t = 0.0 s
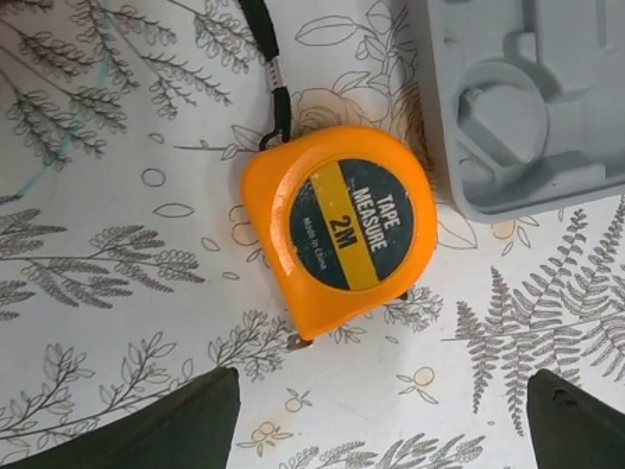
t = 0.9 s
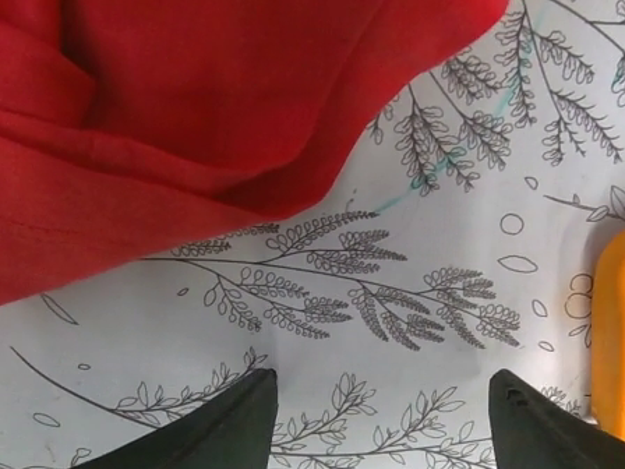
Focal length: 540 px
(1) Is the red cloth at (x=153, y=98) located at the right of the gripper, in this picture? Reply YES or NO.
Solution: NO.
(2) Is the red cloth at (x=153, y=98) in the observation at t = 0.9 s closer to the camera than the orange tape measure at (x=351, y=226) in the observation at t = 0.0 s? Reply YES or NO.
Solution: YES.
